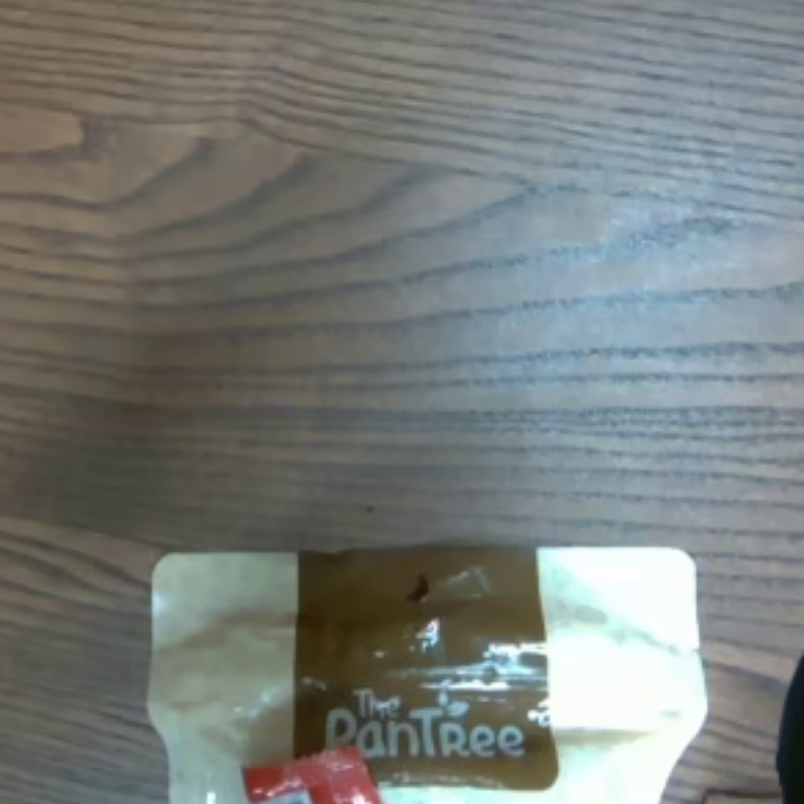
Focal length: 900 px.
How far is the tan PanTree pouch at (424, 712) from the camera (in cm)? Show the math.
Actual span ≈ 15.5 cm
Opposite edges: (150, 712), (703, 712)
Span in pixels = 703 - 150 = 553 px
Distance from the camera = focal length * actual span / span in pixels = 900 * 15.5 / 553 = 25.2 cm
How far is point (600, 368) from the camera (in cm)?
25.4
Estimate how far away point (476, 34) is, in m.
0.253
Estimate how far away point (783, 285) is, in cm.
24.7
